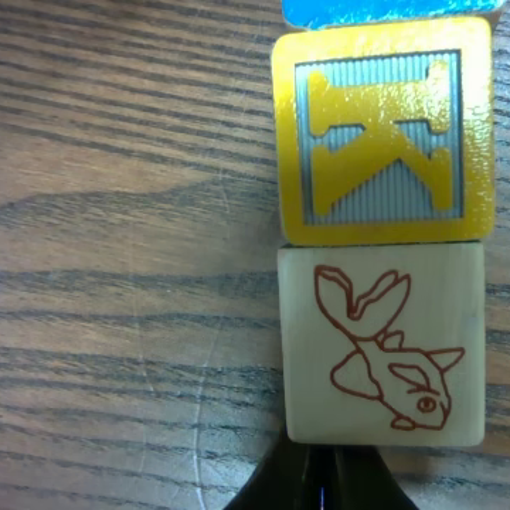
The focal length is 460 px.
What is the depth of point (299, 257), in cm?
6.7
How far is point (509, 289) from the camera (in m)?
0.094
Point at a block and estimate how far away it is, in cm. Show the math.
Location: (383, 303)
Endpoints: (283, 350), (483, 343)
Apparent size = √((483 - 283)² + (350 - 343)²) = 200 px
Actual size ≈ 2.9 cm
Depth = focal length × actual size / apparent size = 460 × 2.9 / 200 = 6.7 cm
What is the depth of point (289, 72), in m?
0.064
